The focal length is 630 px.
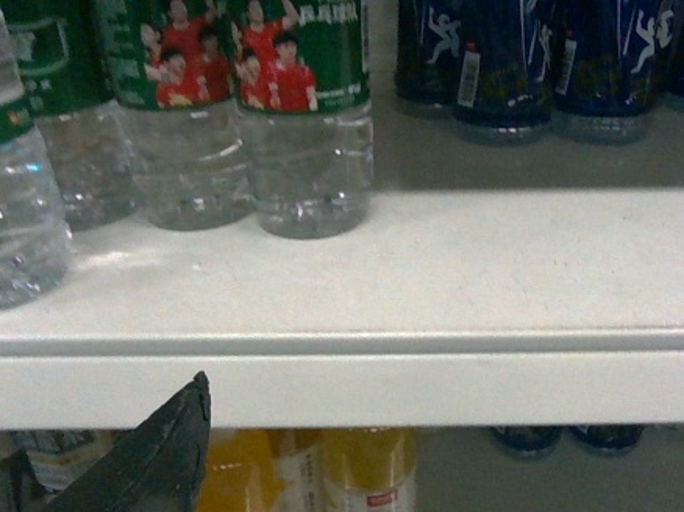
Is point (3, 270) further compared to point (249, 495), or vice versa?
point (249, 495)

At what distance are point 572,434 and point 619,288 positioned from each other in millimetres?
375

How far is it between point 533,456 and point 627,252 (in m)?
0.334

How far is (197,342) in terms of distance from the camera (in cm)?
25.2

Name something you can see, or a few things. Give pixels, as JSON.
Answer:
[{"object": "water bottles", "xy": [295, 71]}]

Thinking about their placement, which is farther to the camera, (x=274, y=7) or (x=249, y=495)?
(x=249, y=495)

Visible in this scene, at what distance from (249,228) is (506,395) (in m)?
0.158

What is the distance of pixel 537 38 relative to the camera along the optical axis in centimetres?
38.8

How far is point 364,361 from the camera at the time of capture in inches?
9.53

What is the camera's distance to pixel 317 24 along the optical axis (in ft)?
0.844

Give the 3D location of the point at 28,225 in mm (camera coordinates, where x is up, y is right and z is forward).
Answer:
(12, -126, 266)

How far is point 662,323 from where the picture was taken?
0.238 meters

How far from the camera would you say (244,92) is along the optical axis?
0.282 meters

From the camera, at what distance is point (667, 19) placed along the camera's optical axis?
1.404 ft

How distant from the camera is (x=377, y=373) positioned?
243 millimetres

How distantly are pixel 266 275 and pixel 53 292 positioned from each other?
9.1 cm

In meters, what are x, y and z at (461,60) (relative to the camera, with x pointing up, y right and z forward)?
(0.131, 0.080, 0.414)
